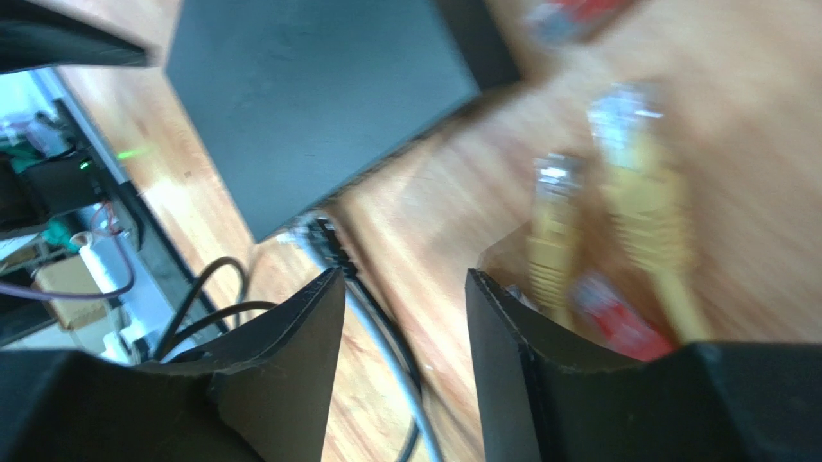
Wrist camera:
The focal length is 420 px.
Is the yellow plug at (x=646, y=188) positioned less than 160 millimetres from the arm's fingertips? Answer yes or no. -> yes
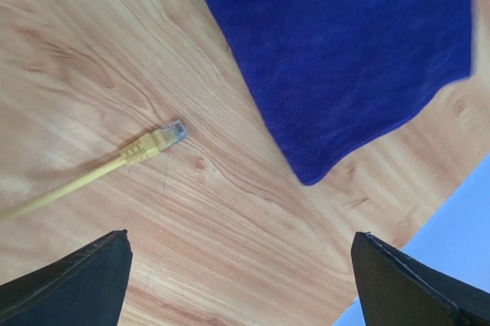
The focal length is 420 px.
Is the purple cloth at (x=347, y=29) positioned less than 100 millimetres from the arm's fingertips? Answer yes or no. -> no
